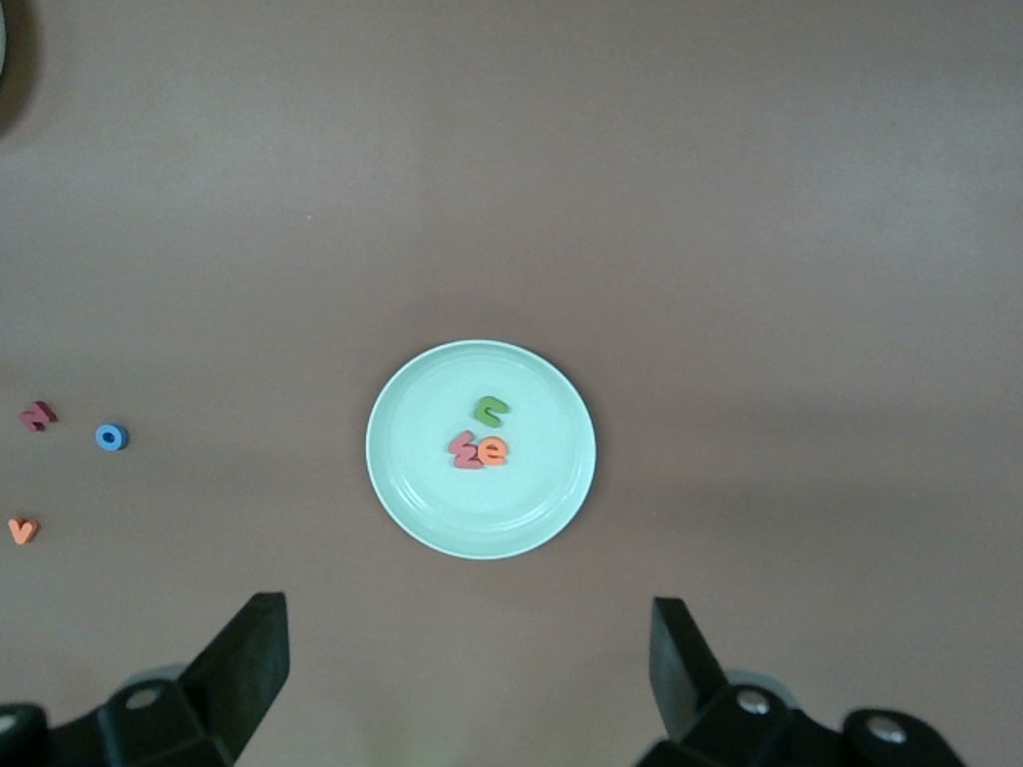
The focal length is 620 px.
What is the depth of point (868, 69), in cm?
47.9
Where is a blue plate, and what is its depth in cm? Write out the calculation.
Pixel: (488, 512)
Edges: (366, 449), (595, 449)
Apparent size = 595 − 366 = 229 px
Real size ≈ 19.9 cm
Distance = focal length × real size / apparent size = 620 × 19.9 / 229 = 53.9 cm
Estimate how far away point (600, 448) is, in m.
0.55
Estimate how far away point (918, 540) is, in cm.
55.8
